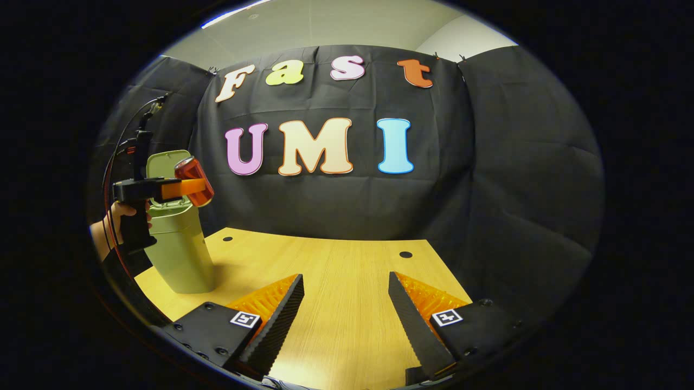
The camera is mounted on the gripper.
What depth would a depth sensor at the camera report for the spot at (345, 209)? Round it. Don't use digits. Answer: eighty centimetres
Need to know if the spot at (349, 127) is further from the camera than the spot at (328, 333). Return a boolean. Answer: true
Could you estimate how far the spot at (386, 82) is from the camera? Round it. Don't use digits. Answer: sixty-four centimetres
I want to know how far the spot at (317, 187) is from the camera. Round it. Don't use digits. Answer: seventy-eight centimetres
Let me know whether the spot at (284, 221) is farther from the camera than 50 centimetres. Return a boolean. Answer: true
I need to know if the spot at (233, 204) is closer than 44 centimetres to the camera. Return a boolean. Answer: false
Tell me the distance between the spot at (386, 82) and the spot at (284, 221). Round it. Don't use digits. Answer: ninety-five centimetres
